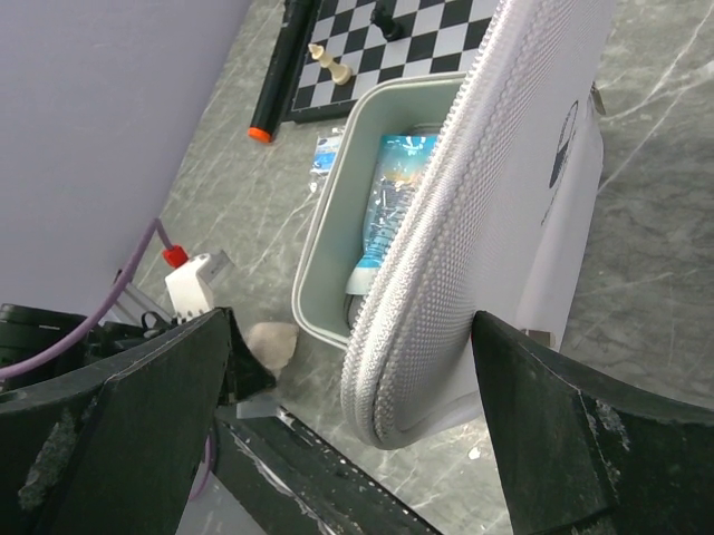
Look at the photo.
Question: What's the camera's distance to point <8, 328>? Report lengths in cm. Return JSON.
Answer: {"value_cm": 30.4}

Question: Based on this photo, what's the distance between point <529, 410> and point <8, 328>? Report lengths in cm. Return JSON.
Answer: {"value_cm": 35.4}

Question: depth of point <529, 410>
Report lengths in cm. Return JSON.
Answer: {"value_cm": 9.6}

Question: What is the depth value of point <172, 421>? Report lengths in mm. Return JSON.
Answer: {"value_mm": 105}

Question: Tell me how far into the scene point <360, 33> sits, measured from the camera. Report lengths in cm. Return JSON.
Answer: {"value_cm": 56.2}

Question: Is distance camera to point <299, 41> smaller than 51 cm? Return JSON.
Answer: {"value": false}

